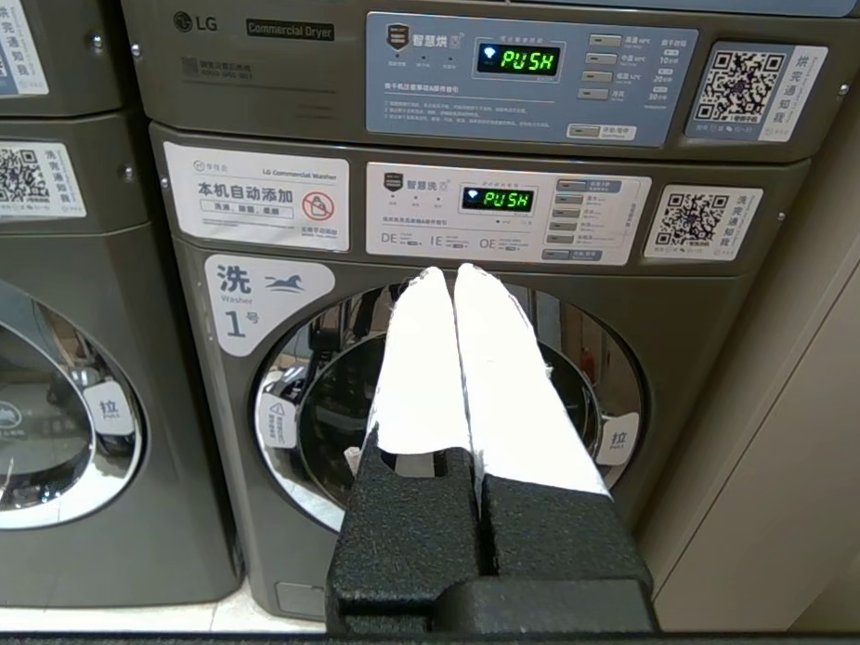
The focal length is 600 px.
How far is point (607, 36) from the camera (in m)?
0.504
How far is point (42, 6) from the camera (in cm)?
53.4
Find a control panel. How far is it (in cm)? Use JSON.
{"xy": [528, 70], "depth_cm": 52.3}
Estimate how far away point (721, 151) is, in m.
0.571
